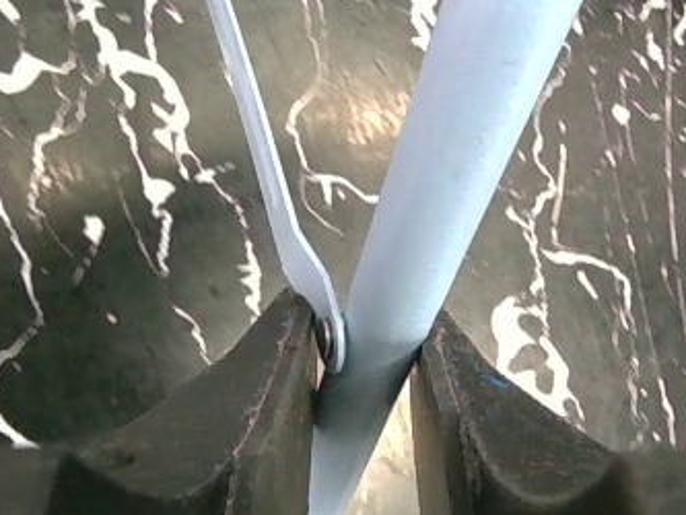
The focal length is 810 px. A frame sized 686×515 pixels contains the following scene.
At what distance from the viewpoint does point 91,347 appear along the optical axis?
9.14 inches

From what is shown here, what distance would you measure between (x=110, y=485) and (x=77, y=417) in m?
0.21

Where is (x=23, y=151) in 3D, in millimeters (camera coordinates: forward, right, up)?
(227, -89, 30)

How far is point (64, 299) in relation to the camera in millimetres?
230

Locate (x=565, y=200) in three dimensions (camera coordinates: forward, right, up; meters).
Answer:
(0.284, 0.079, 0.020)

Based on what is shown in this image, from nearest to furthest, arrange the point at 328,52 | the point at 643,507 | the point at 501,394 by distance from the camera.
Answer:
1. the point at 643,507
2. the point at 501,394
3. the point at 328,52

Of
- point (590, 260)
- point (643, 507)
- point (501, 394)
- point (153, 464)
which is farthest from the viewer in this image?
point (590, 260)

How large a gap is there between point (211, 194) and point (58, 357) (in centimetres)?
6.3

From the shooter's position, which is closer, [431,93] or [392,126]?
[431,93]

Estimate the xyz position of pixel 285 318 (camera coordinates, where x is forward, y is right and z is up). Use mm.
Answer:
(126, -9, -9)

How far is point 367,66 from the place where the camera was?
26.1 cm

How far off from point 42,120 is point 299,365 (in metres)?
0.16

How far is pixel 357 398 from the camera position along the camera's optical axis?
0.13m

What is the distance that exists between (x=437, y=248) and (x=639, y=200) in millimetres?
217

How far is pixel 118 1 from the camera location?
23.6cm

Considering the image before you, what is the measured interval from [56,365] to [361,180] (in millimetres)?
106

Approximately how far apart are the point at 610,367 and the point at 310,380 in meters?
0.21

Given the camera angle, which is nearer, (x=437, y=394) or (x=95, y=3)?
(x=437, y=394)

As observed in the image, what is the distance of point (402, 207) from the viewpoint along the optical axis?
100mm

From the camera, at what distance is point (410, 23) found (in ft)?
0.87

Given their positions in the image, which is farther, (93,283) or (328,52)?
(328,52)

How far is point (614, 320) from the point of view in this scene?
289 mm

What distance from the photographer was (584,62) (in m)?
0.29
